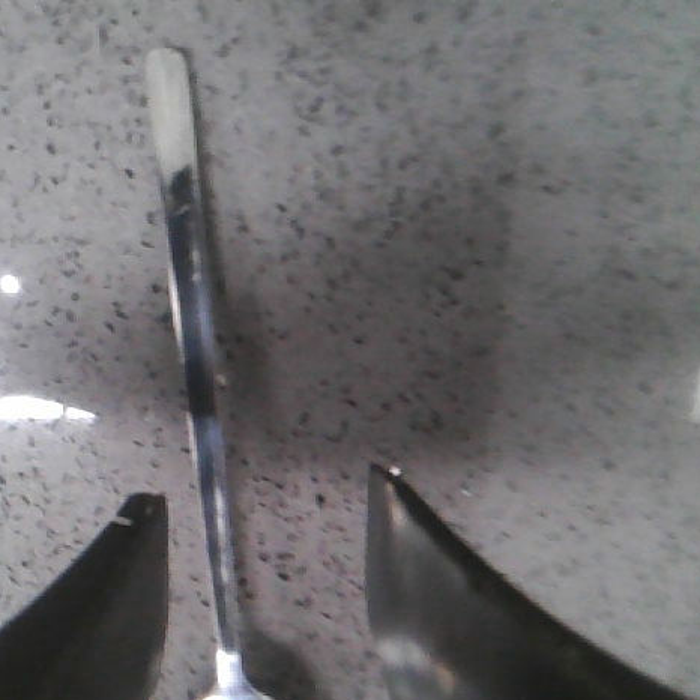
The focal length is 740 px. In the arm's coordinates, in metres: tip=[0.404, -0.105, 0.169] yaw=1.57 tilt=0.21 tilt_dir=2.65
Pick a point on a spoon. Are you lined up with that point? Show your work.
Spoon: at (235, 699)
Spot straight below the gripper: (249, 442)
Error right in the image ≈ -0.006 m
Error up in the image ≈ -0.064 m
Image right, in the arm's axes = (cos(yaw), sin(yaw)) = (cos(1.57), sin(1.57)) = (0.001, 1.000)
Image up, in the arm's axes = (-sin(yaw), cos(yaw)) = (-1.000, 0.001)
Move = error right * image right + error up * image up = -0.006 * (0.001, 1.000) + (-0.064) * (-1.000, 0.001) = (0.064, -0.006) m
New position = tip + move = (0.404, -0.105) + (0.064, -0.006) = (0.468, -0.111) m
Distance to move = sqrt(0.064^2 + (-0.006)^2) = 0.064 m
Lined up (within 0.02 m)? 0.064 >= 0.02, so no
